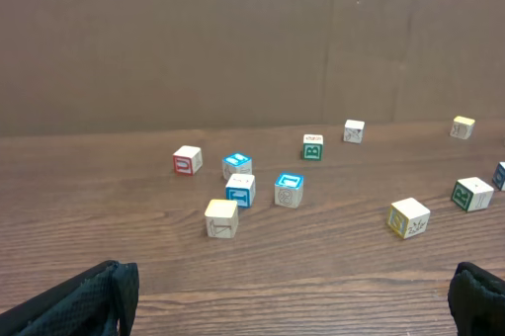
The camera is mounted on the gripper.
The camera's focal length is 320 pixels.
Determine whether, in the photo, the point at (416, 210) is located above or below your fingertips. In the photo, the point at (416, 210) is above the fingertips.
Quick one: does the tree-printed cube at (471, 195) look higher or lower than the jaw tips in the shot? The tree-printed cube at (471, 195) is higher in the shot.
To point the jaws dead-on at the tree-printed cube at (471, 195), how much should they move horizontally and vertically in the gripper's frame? The gripper should go 0.231 meters to the right and 0.129 meters down.
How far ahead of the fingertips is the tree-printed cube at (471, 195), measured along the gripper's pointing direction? 0.260 meters more.
